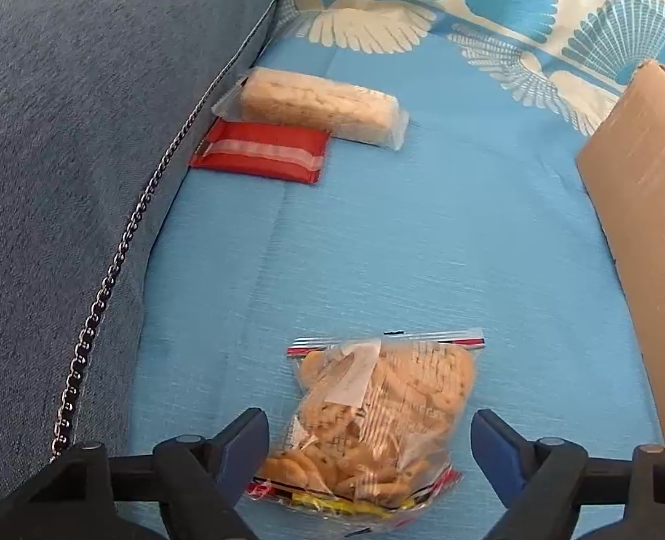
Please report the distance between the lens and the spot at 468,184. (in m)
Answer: 0.310 metres
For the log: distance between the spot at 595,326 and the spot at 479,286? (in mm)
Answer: 86 millimetres
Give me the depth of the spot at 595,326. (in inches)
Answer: 10.0 inches
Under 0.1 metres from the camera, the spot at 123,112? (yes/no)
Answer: no
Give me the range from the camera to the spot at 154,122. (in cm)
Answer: 19.0 centimetres
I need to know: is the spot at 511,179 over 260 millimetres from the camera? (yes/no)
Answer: yes
